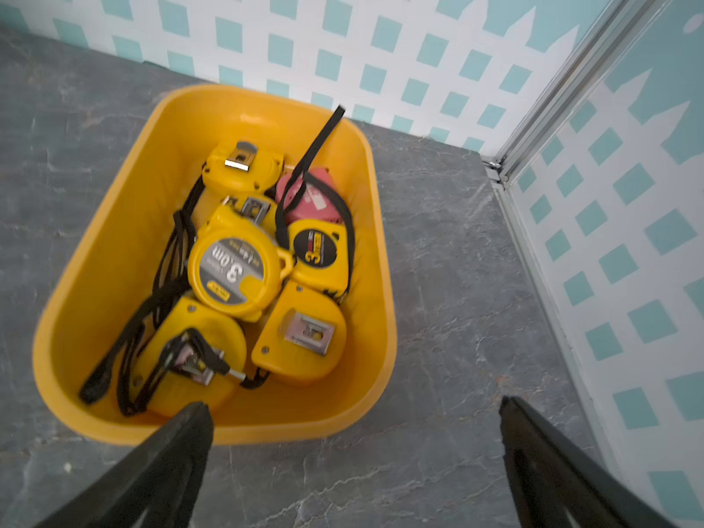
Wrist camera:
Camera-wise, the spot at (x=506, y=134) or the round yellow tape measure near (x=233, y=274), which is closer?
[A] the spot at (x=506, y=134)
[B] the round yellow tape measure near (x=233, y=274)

B

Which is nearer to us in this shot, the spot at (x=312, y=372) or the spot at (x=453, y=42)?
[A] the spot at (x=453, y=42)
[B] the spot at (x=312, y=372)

B

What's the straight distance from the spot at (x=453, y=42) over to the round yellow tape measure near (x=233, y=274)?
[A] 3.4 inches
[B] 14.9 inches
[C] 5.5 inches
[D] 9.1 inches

B

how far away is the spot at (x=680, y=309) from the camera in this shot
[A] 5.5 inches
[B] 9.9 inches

B

